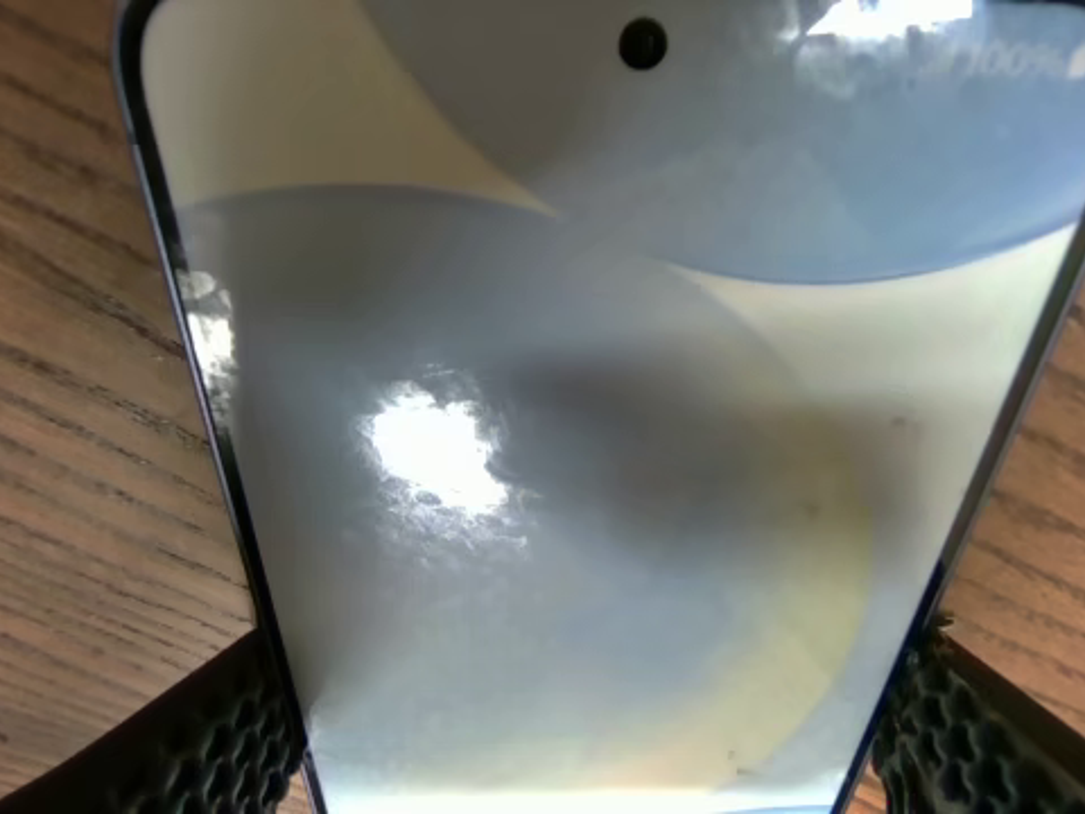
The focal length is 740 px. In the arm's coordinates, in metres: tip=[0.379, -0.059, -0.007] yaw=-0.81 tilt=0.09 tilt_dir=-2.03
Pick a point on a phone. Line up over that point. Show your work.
Phone: at (625, 258)
Spot straight below the gripper: (550, 668)
Error right in the picture: about 0.006 m
Error up in the picture: about 0.057 m
Picture right, in the arm's axes = (cos(yaw), sin(yaw)) = (cos(-0.81), sin(-0.81)) = (0.689, -0.724)
Picture up, in the arm's axes = (-sin(yaw), cos(yaw)) = (0.724, 0.689)
Move = error right * picture right + error up * picture up = 0.006 * (0.689, -0.724) + 0.057 * (0.724, 0.689) = (0.045, 0.035) m
Goal = tip + move = (0.379, -0.059) + (0.045, 0.035) = (0.424, -0.024) m
Distance to move = sqrt(0.045^2 + 0.035^2) = 0.057 m
Lined up before moving (within 0.02 m)? 0.057 >= 0.02, so no
